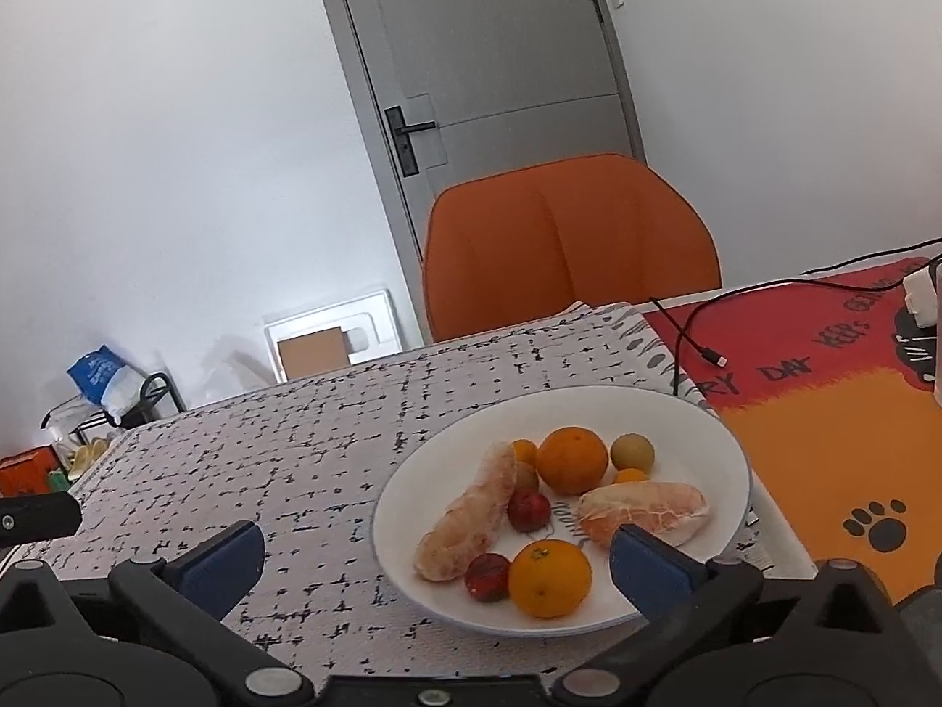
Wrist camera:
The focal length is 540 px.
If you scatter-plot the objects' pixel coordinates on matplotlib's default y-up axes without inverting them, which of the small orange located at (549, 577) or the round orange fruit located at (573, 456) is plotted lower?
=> The round orange fruit.
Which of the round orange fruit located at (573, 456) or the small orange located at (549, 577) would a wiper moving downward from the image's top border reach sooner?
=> The round orange fruit.
